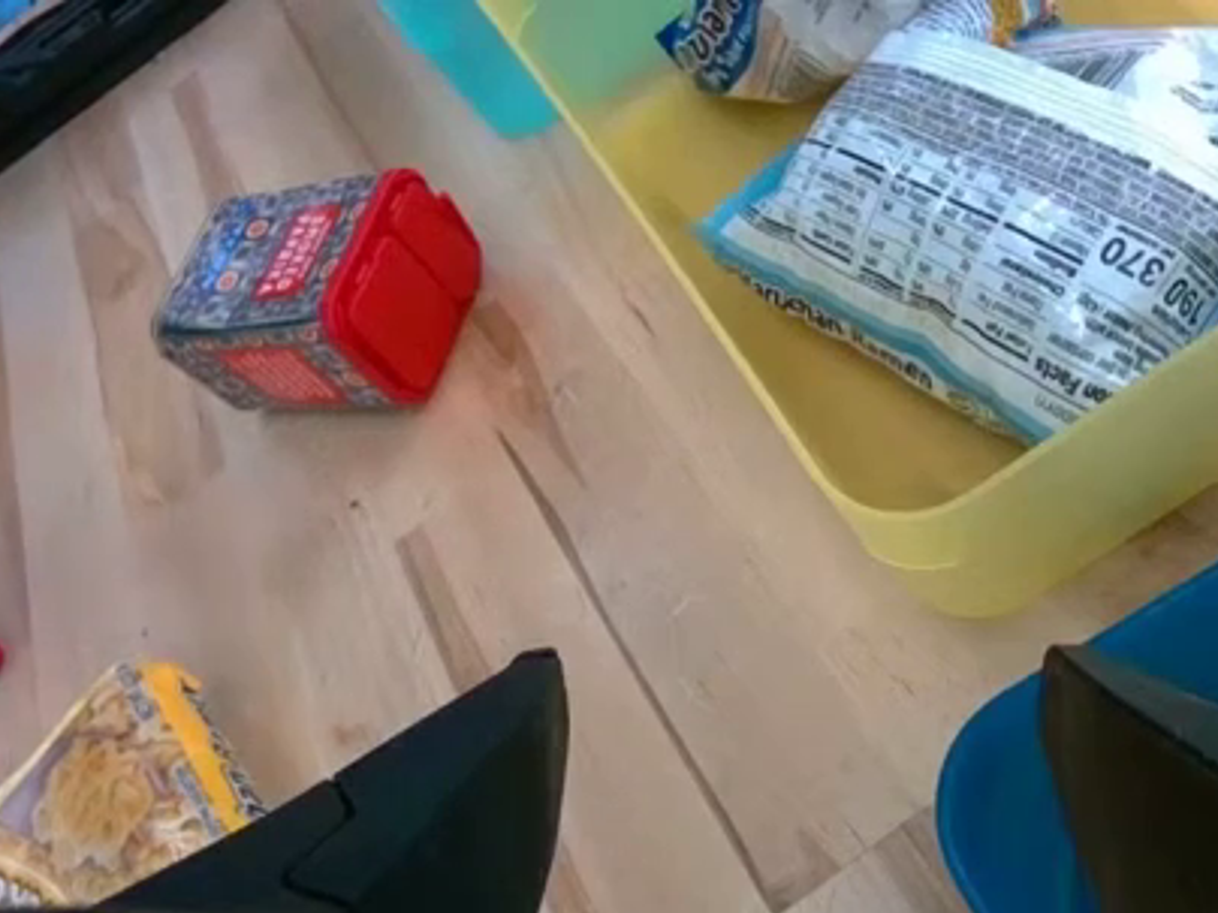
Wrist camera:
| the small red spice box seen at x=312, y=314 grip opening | 10 cm |
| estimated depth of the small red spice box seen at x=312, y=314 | 28 cm |
